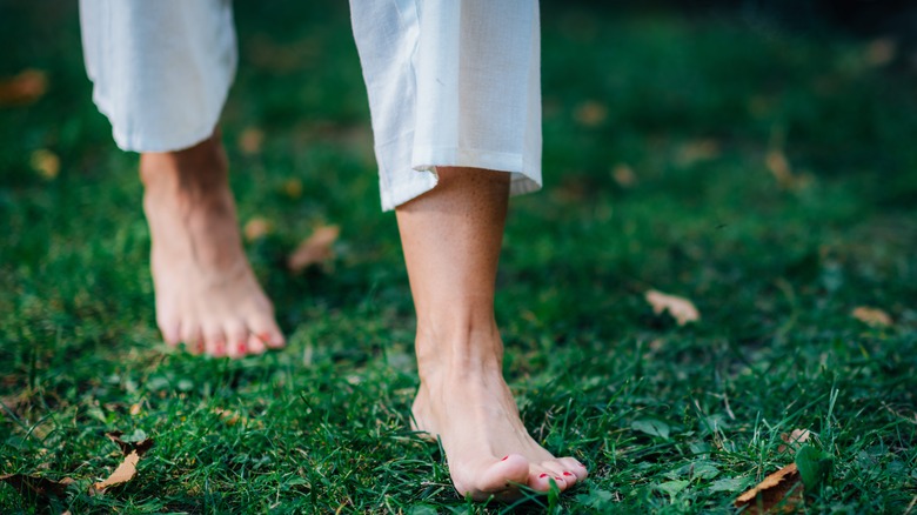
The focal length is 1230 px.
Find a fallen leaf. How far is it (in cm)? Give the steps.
Location: (126, 465)
Edge pixels: (101, 493), (146, 439)
Size in the image = √((146 − 101)² + (493 − 439)²) = 70 px
True size ≈ 5.5 cm
Distance = focal length × true size / size in the image = 1230 × 5.5 / 70 = 96.6 cm
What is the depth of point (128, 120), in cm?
110.4
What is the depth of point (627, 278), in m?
1.372
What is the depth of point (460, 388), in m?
1.015
